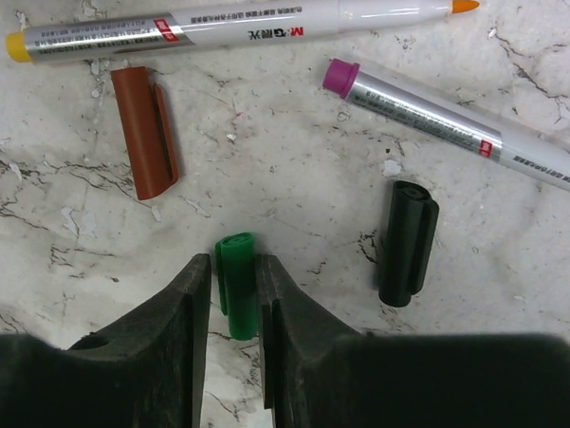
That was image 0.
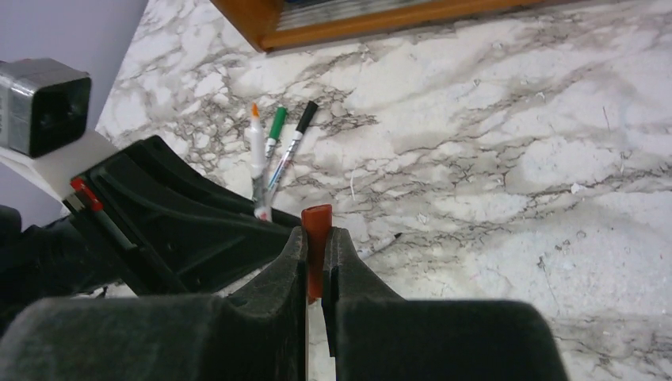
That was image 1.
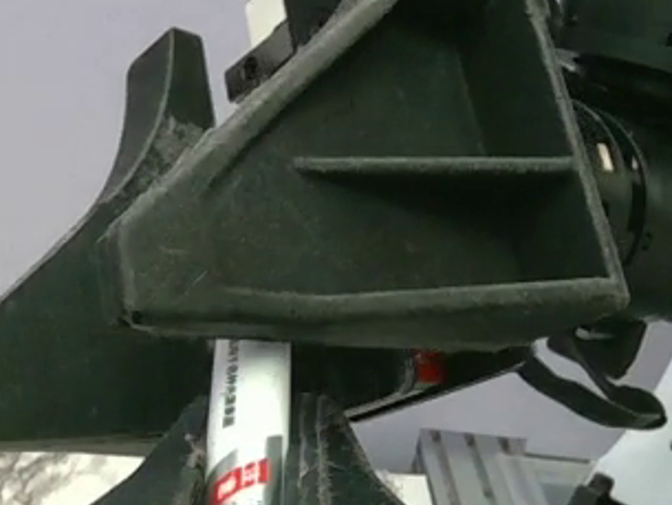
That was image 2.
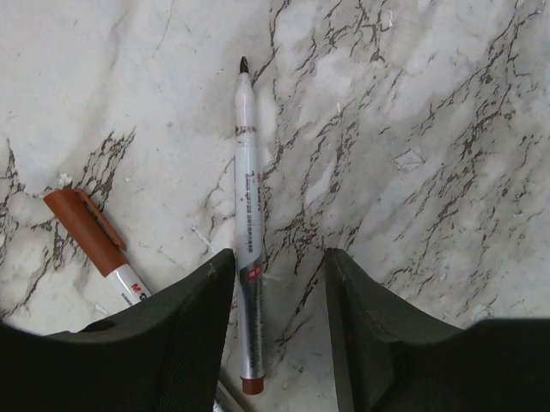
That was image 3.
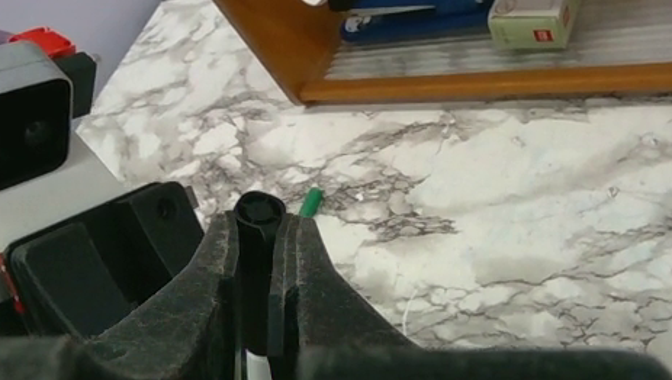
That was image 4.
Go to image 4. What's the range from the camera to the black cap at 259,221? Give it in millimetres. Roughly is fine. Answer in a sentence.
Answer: The camera sees the black cap at 259,221 at a depth of 137mm.
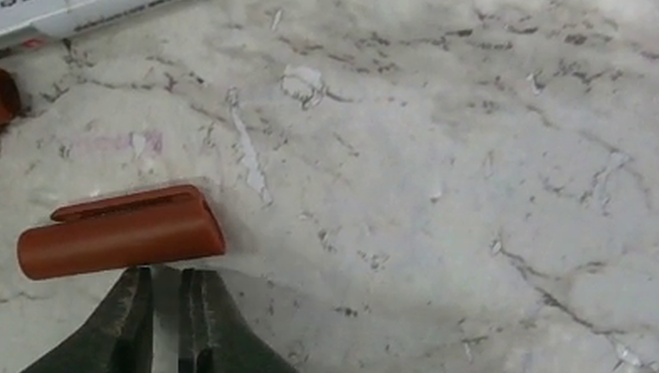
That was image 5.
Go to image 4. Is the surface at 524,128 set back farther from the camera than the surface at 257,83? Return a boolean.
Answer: False
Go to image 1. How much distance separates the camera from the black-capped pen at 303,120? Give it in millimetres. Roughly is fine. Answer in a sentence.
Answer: In camera coordinates, the black-capped pen at 303,120 has a depth of 398mm.
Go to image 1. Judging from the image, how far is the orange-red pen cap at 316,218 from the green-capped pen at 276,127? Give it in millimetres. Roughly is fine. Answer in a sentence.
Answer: The orange-red pen cap at 316,218 and the green-capped pen at 276,127 sit about 299mm from each other.
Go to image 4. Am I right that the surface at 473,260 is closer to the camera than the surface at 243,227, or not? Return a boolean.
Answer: False
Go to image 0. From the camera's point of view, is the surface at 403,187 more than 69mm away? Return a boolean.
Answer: True
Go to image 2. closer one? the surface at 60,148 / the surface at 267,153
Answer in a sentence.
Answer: Between the surface at 60,148 and the surface at 267,153, the one closer to the camera is the surface at 267,153.
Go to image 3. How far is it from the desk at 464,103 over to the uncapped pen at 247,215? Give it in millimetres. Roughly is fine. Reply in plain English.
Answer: Straight-line distance, the desk at 464,103 to the uncapped pen at 247,215: 97mm.
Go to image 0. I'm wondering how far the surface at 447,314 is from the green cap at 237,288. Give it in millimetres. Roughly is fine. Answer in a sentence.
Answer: The vector from the green cap at 237,288 to the surface at 447,314 has a length of 77mm.
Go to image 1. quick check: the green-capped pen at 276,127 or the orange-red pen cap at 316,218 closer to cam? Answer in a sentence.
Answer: Out of the green-capped pen at 276,127 and the orange-red pen cap at 316,218, closest to the camera is the orange-red pen cap.
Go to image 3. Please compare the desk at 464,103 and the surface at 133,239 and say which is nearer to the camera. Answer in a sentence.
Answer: Between the desk at 464,103 and the surface at 133,239, the one that comes first in depth is the desk at 464,103.
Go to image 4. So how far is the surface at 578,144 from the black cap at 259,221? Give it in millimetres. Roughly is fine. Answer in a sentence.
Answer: distance from the surface at 578,144 to the black cap at 259,221 is roughly 359mm
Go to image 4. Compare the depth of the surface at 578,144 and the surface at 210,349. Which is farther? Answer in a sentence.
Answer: Of the pair the surface at 578,144 and the surface at 210,349, the one farther out is the surface at 578,144.
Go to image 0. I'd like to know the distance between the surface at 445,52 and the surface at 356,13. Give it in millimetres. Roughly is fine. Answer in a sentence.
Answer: The distance from the surface at 445,52 to the surface at 356,13 is 29mm.
